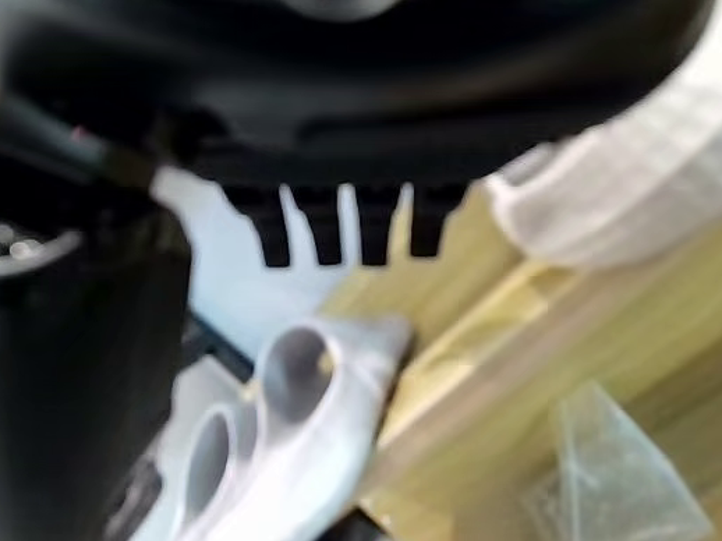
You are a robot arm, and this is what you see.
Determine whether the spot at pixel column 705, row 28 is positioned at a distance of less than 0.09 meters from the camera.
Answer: yes
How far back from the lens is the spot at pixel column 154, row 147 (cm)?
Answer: About 6.4 centimeters from the camera.
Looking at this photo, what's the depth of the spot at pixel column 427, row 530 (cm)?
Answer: Roughly 46.0 centimeters from the viewpoint.
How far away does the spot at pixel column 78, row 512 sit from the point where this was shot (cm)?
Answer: I'd say 8.1 centimeters.
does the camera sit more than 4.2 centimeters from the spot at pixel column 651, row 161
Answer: yes
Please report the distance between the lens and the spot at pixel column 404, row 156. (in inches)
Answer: I'd estimate 2.6 inches.
